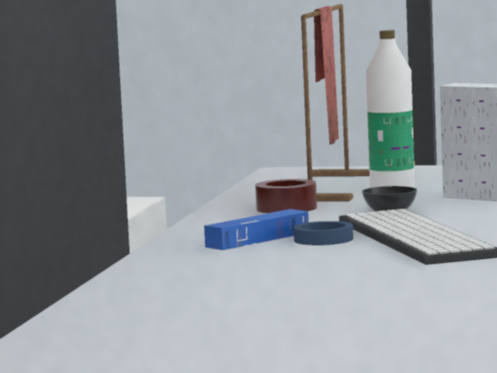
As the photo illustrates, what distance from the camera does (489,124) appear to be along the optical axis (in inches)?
137.47

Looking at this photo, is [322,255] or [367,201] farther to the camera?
[367,201]

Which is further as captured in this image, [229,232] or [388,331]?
[229,232]

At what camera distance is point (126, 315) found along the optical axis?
105.23 inches

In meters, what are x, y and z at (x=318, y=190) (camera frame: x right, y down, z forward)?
(0.139, 0.008, 3.733)

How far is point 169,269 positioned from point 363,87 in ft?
11.674

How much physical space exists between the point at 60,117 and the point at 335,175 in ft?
1.925

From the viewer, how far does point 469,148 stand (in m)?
3.527

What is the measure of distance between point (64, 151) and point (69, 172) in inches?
2.09

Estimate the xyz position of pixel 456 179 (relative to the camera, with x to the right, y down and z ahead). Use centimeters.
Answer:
(39.2, -1.4, 355.6)

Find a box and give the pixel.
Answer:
[253, 229]

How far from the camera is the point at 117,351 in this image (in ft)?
8.055

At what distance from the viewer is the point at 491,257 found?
9.715 ft

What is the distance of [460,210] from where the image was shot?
3.429 metres

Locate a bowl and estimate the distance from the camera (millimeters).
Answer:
(389,197), 3389 millimeters

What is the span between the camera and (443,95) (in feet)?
11.639

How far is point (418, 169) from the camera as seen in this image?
13.016 ft

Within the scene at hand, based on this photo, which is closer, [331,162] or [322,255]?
[322,255]

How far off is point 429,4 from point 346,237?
1865mm
